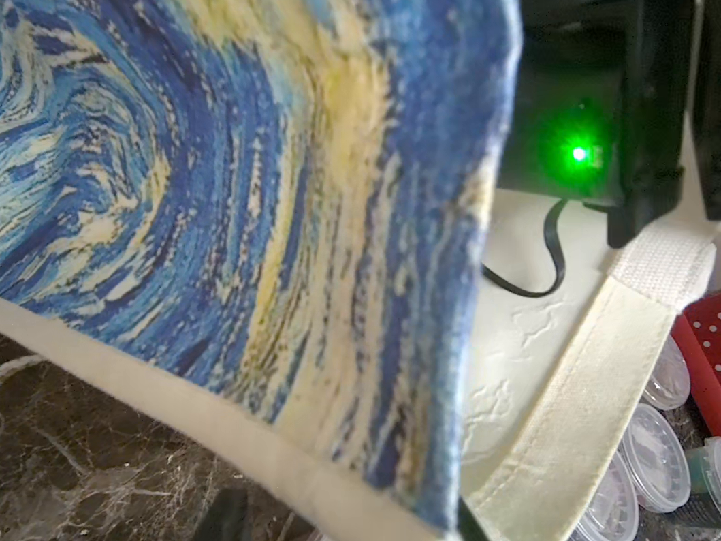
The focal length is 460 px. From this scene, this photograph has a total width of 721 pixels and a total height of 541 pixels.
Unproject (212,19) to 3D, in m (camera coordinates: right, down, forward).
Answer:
(-0.029, -0.046, 0.086)

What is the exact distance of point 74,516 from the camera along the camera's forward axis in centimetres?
20.2

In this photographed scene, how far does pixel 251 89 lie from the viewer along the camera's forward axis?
0.090 metres

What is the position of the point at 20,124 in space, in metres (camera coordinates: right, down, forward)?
(-0.146, -0.059, 0.185)

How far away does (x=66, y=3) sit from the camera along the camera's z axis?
0.124 m

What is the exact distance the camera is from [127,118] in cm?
13.9

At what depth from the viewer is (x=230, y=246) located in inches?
3.99

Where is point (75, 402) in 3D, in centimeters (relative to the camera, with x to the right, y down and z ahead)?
(-14.1, 6.1, 22.0)

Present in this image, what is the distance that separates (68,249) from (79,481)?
11.4 cm

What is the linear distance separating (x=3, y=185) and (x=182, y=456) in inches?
5.78

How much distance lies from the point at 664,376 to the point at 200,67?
1.426 feet

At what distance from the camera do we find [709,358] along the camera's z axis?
50.9cm

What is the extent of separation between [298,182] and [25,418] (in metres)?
0.205

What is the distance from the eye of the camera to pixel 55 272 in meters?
0.158

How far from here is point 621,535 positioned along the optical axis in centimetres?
29.3

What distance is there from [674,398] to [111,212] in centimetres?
43.6

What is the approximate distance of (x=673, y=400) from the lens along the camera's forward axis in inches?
15.59

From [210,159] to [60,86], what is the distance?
101 mm
